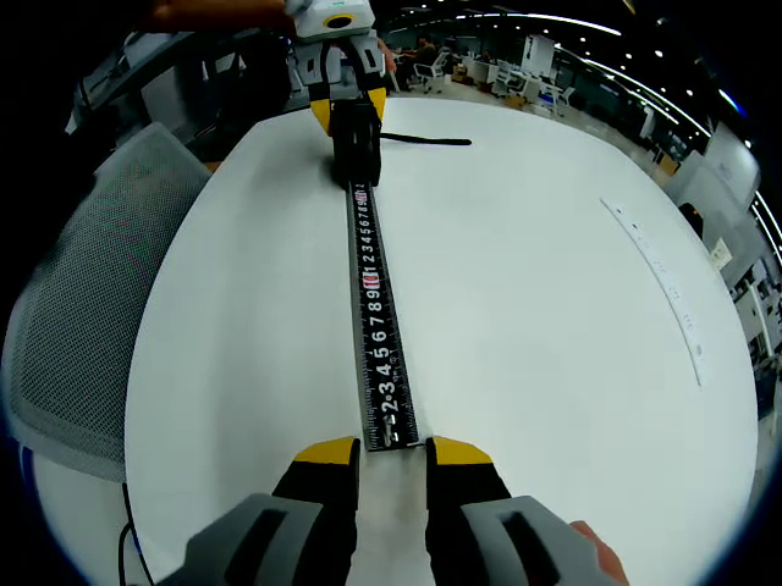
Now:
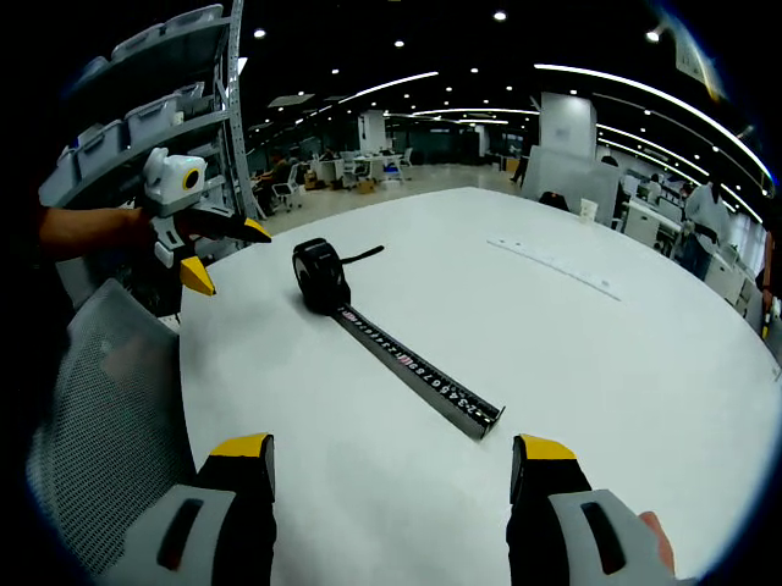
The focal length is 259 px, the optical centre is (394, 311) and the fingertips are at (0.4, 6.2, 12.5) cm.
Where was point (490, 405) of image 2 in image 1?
[413, 417]
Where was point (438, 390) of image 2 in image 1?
[372, 348]
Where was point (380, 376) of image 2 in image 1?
[338, 289]
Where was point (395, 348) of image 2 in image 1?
[374, 258]
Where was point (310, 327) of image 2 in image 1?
[318, 197]
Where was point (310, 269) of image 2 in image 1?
[333, 127]
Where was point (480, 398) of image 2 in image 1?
[411, 398]
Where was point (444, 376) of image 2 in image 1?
[395, 332]
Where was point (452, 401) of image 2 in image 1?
[376, 376]
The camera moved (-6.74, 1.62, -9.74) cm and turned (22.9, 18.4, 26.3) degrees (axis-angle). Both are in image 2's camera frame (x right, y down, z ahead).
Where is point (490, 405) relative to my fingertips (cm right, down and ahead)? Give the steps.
Same point in image 1: (413, 417)
Lens distortion: small
Corrected for the turn = (413, 417) rotated by (-22.9, -18.4, -26.3) degrees = (412, 560)
Parallax in y = 560 − 405 = 155 px
Pixels from centre = 560 − 311 = 249 px
Depth = (focal length × move down − pixels from centre × move ahead) ÷ parallax = (259 × 1.62 − 249 × (-9.74)) ÷ 155 = (419.58 − (-2425.26)) ÷ 155 = 2844.84 ÷ 155 = 18.4 cm
Right of the camera ≈ 7.5 cm
Down from the camera ≈ 7.4 cm
Offset = (right, down, depth) − fingertips = (7.5, 7.4, 18.4) − (0.4, 6.2, 12.5) = (7.1, 1.2, 5.9) cm
Would the fingertips close on that exact spot? no
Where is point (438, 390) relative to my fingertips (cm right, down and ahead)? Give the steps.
Same point in image 1: (372, 348)
Lens distortion: small
Corrected for the turn = (372, 348) rotated by (-22.9, -18.4, -26.3) degrees = (326, 502)
Parallax in x = 326 − 438 = -112 px
Pixels from centre = 326 − 394 = -68 px
Depth = (focal length × move right − pixels from centre × move ahead) ÷ parallax = (259 × (-6.74) − (-68) × (-9.74)) ÷ (-112) = (-1745.66 − 662.32) ÷ (-112) = -2407.98 ÷ (-112) = 21.5 cm
Right of the camera ≈ 3.8 cm
Down from the camera ≈ 6.8 cm
Offset = (right, down, depth) − fingertips = (3.8, 6.8, 21.5) − (0.4, 6.2, 12.5) = (3.4, 0.6, 9.0) cm
Would the fingertips close on that exact spot? no
